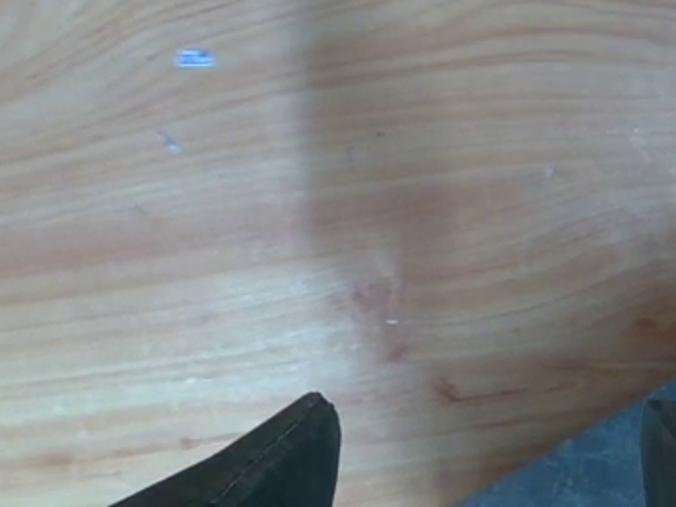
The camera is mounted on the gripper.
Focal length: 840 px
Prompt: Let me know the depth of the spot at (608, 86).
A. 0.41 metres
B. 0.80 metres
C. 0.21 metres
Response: C

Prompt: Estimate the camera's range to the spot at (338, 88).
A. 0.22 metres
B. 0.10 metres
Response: A

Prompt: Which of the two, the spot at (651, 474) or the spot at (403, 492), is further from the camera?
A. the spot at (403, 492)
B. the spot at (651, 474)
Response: A

